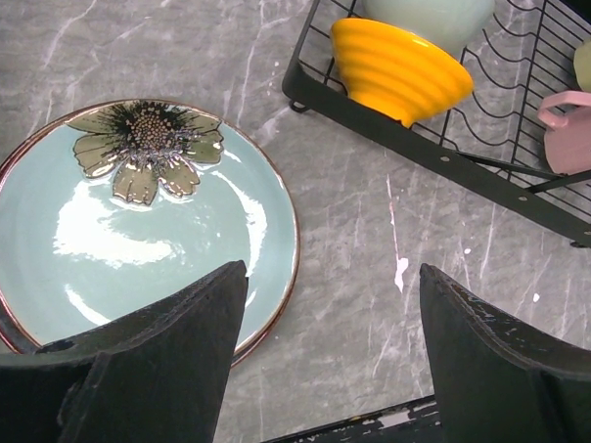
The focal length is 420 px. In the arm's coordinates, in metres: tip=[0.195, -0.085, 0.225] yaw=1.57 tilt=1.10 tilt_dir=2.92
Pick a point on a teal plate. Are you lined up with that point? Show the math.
Teal plate: pixel (137, 196)
Spot straight below the gripper: (232, 284)
Error right in the image ≈ -0.075 m
Error up in the image ≈ 0.061 m
Image right, in the arm's axes = (cos(yaw), sin(yaw)) = (cos(1.57), sin(1.57)) = (0.001, 1.000)
Image up, in the arm's axes = (-sin(yaw), cos(yaw)) = (-1.000, 0.001)
Move = error right × image right + error up × image up = -0.075 × (0.001, 1.000) + 0.061 × (-1.000, 0.001) = (-0.061, -0.075) m
New position = tip + move = (0.195, -0.085) + (-0.061, -0.075) = (0.134, -0.160) m
Distance to move = √((-0.061)² + (-0.075)²) = 0.097 m
Lined up (within 0.02 m)? 0.097 ≥ 0.02, so no
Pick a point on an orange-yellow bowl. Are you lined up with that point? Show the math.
Orange-yellow bowl: pixel (405, 79)
Spot straight below the gripper: (232, 284)
Error right in the image ≈ 0.098 m
Error up in the image ≈ 0.149 m
Image right, in the arm's axes = (cos(yaw), sin(yaw)) = (cos(1.57), sin(1.57)) = (0.001, 1.000)
Image up, in the arm's axes = (-sin(yaw), cos(yaw)) = (-1.000, 0.001)
Move = error right × image right + error up × image up = 0.098 × (0.001, 1.000) + 0.149 × (-1.000, 0.001) = (-0.149, 0.098) m
New position = tip + move = (0.195, -0.085) + (-0.149, 0.098) = (0.046, 0.013) m
Distance to move = √((-0.149)² + 0.098²) = 0.178 m
Lined up (within 0.02 m)? 0.178 ≥ 0.02, so no
